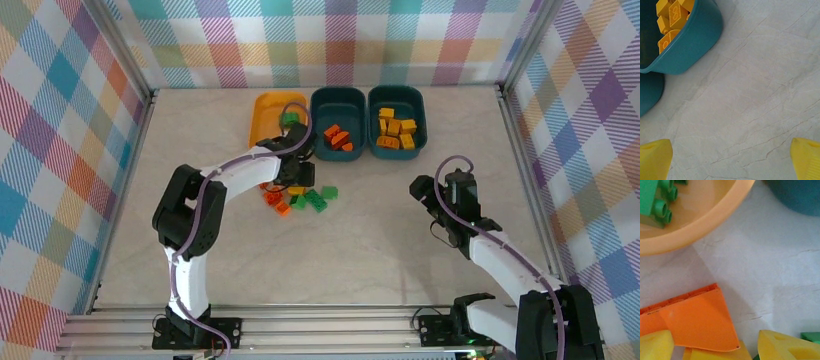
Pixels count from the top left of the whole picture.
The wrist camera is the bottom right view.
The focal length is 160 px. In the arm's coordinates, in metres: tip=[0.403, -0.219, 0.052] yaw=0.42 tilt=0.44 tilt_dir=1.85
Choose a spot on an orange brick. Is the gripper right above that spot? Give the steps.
Orange brick: pixel (695, 318)
Going straight down, the gripper lands at: (714, 338)
Gap right in the image ≈ -0.011 m
Gap up in the image ≈ 0.013 m
Image right, in the arm's axes = (cos(yaw), sin(yaw)) = (cos(0.42), sin(0.42)) = (0.913, 0.408)
Image up, in the arm's axes = (-sin(yaw), cos(yaw)) = (-0.408, 0.913)
Move = gap right × image right + gap up × image up = -0.011 × (0.913, 0.408) + 0.013 × (-0.408, 0.913) = (-0.015, 0.007) m
Goal = tip + move = (0.403, -0.219) + (-0.015, 0.007) = (0.388, -0.212) m
Distance to move = √((-0.015)² + 0.007²) = 0.017 m
Lined up (within 0.02 m)? 0.017 < 0.02, so yes
